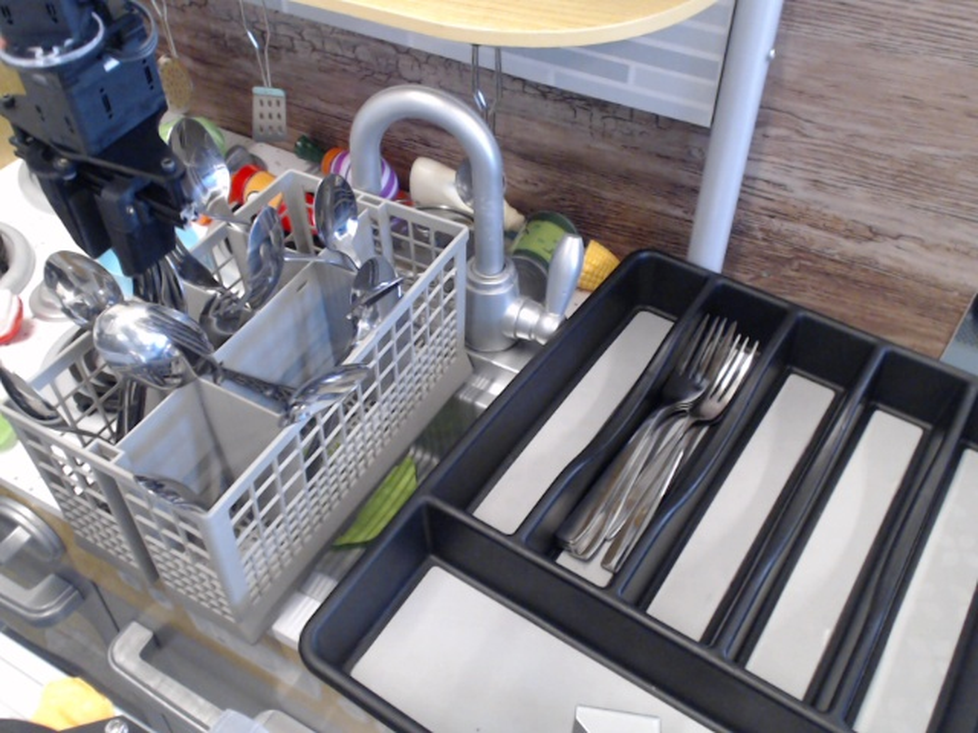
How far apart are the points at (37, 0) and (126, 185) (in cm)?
7.9
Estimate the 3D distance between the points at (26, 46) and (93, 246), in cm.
11.0
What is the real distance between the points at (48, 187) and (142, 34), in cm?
8.2
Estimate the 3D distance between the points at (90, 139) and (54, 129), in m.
0.017
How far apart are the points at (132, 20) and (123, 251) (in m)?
0.098
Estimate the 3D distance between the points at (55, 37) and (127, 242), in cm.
9.0
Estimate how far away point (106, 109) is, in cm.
37.5
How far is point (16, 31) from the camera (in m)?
0.342
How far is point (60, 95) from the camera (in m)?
0.359
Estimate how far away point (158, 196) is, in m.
0.391
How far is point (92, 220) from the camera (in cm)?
42.8
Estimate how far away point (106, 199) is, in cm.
38.7
